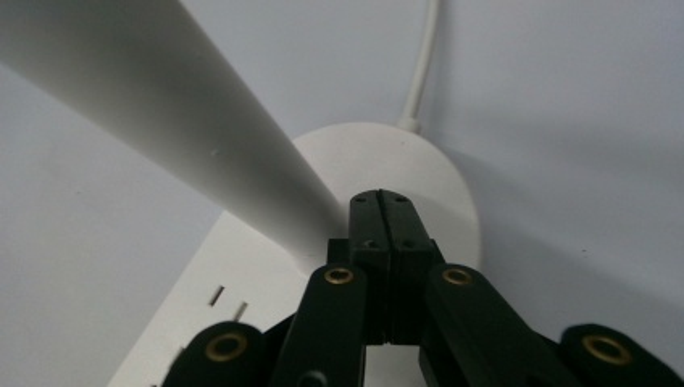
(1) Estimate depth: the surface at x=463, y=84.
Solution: The camera is 163 millimetres from the surface at x=463, y=84.
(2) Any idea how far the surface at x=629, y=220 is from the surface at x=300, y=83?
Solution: Just about 164 millimetres.
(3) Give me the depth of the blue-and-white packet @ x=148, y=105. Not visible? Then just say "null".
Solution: null
